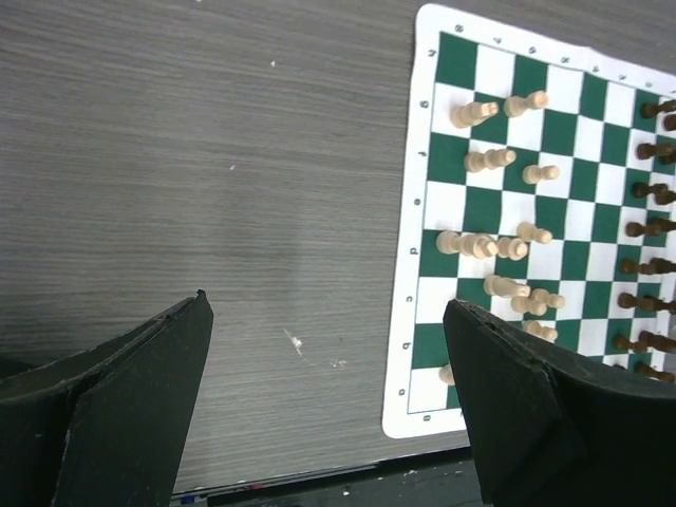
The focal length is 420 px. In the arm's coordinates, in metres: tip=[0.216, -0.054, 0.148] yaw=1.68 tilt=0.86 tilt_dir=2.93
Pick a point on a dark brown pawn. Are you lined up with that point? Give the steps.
Dark brown pawn: at (651, 110)
Where the gripper would land if it went straight down: (259, 269)
Offset right in the picture ≈ 0.369 m
Offset up in the picture ≈ 0.138 m
Picture right, in the arm's axes = (cos(yaw), sin(yaw)) = (cos(1.68), sin(1.68)) = (-0.109, 0.994)
Picture up, in the arm's axes = (-sin(yaw), cos(yaw)) = (-0.994, -0.109)
Move = offset right * picture right + offset up * picture up = 0.369 * (-0.109, 0.994) + 0.138 * (-0.994, -0.109) = (-0.177, 0.352) m
Goal = tip + move = (0.216, -0.054) + (-0.177, 0.352) = (0.039, 0.298) m
Distance to move = sqrt((-0.177)^2 + 0.352^2) = 0.394 m
Lined up (within 0.02 m)? 0.394 >= 0.02, so no
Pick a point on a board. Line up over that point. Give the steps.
Board: at (477, 58)
Where the gripper would land if it went straight down: (259, 269)
Offset right in the picture ≈ 0.170 m
Offset up in the picture ≈ 0.159 m
Picture right, in the arm's axes = (cos(yaw), sin(yaw)) = (cos(1.68), sin(1.68)) = (-0.109, 0.994)
Picture up, in the arm's axes = (-sin(yaw), cos(yaw)) = (-0.994, -0.109)
Move = offset right * picture right + offset up * picture up = 0.170 * (-0.109, 0.994) + 0.159 * (-0.994, -0.109) = (-0.177, 0.152) m
Goal = tip + move = (0.216, -0.054) + (-0.177, 0.152) = (0.039, 0.098) m
Distance to move = sqrt((-0.177)^2 + 0.152^2) = 0.233 m
Lined up before the move (within 0.02 m)? 0.233 >= 0.02, so no
